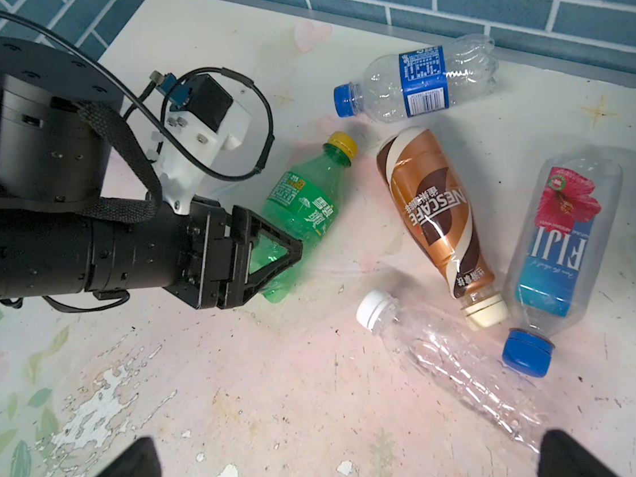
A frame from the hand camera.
(1) If you subtract the horizontal image position of the white bottle at [420, 81] from that of the blue-labelled bottle at [571, 212], measured from the left edge, is the result positive?
A. no B. yes
Solution: B.
(2) From the camera's view, which side of the white bottle at [420, 81] faces away from the blue-labelled bottle at [571, 212], right or left, so a sideways reach there won't hit the blue-labelled bottle at [571, 212]?
A. left B. right
Solution: A.
(3) In top-left-origin pixel coordinates, is the y of the white bottle at [420, 81] minus the y of the blue-labelled bottle at [571, 212] negative or positive?
A. positive B. negative
Solution: B.
